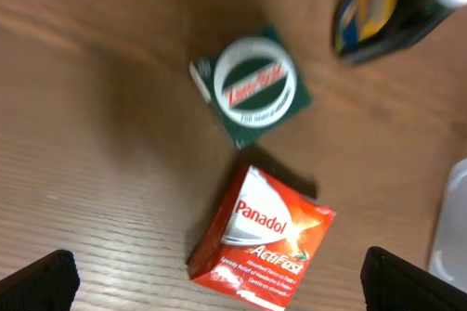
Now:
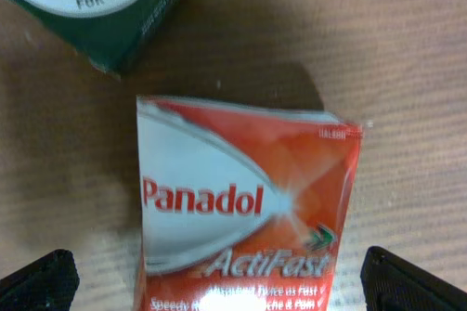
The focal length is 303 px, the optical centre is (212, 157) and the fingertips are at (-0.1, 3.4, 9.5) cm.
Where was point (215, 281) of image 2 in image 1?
[252, 258]
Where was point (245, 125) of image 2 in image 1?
[288, 194]
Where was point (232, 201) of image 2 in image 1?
[273, 224]
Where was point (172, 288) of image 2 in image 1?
[233, 254]
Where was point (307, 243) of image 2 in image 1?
[296, 256]
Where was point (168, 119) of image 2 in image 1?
[260, 179]
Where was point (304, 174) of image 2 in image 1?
[305, 224]
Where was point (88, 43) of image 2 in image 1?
[237, 135]
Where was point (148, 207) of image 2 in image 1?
[237, 213]
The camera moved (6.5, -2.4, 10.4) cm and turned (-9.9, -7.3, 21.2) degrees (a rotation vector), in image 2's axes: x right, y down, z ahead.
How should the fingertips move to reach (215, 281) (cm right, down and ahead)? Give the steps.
Match in image 1: (252, 258)
Lens distortion: small
With the camera's turn undone = (252, 258) rotated by (9.9, 7.3, -21.2) degrees = (314, 178)
Parallax in y = 178 - 281 = -103 px
Pixels from centre = 178 - 157 = 21 px
Depth = (focal length × move down - pixels from centre × move ahead) / parallax = (303 × (-2.4) - 21 × 10.4) / (-103) = (-727.2 - 218.4) / (-103) = -945.6 / (-103) = 9.2 cm
Right of the camera = (x - centre x) × depth / focal length = (215 - 212) × 9.2 / 303 = 0.1 cm
Down from the camera = (y - centre y) × depth / focal length = (281 - 157) × 9.2 / 303 = 3.8 cm
Offset = (right, down, depth) - fingertips = (0.1, 3.8, 9.2) - (-0.1, 3.4, 9.5) = (0.2, 0.4, -0.3) cm
Between the fingers? yes
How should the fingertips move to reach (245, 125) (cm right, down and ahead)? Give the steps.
Match in image 1: (288, 194)
Lens distortion: small
With the camera's turn undone = (288, 194) rotated by (9.9, 7.3, -21.2) degrees = (329, 104)
Parallax in x = 329 - 245 = 84 px
Pixels from centre = 329 - 212 = 117 px
Depth = (focal length × move right - pixels from centre × move ahead) / parallax = (303 × 6.5 - 117 × 10.4) / 84 = (1969.5 - 1216.8) / 84 = 752.7 / 84 = 9.0 cm
Right of the camera = (x - centre x) × depth / focal length = (245 - 212) × 9.0 / 303 = 1.0 cm
Down from the camera = (y - centre y) × depth / focal length = (125 - 157) × 9.0 / 303 = -1.0 cm
Offset = (right, down, depth) - fingertips = (1.0, -1.0, 9.0) - (-0.1, 3.4, 9.5) = (1.1, -4.4, -0.5) cm
Between the fingers? no
